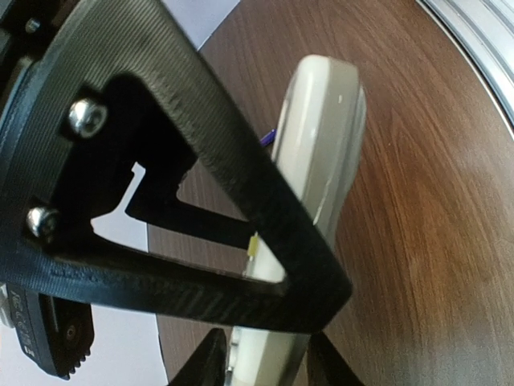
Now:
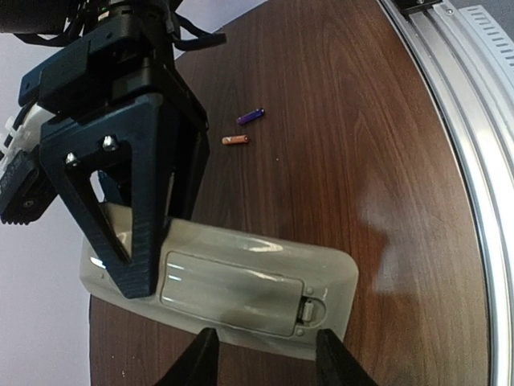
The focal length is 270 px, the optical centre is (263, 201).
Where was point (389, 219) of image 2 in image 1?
[453, 249]
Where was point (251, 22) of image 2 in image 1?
[239, 22]
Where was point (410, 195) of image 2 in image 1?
[475, 214]
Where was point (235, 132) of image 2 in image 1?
hidden
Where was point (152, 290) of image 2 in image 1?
moved
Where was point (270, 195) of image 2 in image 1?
hidden
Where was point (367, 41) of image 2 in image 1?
[376, 12]
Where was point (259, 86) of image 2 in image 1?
[268, 97]
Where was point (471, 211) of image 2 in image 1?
out of view
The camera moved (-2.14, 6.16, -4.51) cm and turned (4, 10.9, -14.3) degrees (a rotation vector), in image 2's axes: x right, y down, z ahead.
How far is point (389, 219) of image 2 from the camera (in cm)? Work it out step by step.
Match in image 1: (453, 249)
Lens distortion: too large to triangulate
Depth ≈ 23.3 cm
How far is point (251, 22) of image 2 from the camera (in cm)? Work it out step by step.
Match in image 1: (239, 22)
Lens distortion: too large to triangulate
Depth ≈ 48.6 cm
